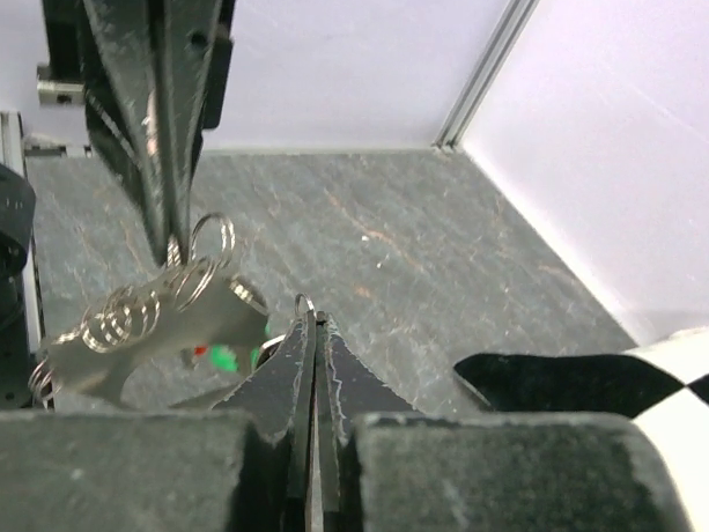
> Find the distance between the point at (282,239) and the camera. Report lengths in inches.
23.9
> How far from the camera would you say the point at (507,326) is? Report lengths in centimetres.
63.8
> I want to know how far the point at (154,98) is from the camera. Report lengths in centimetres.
17.4
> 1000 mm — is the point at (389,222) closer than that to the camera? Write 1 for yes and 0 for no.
1
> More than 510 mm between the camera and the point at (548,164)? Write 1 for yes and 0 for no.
1
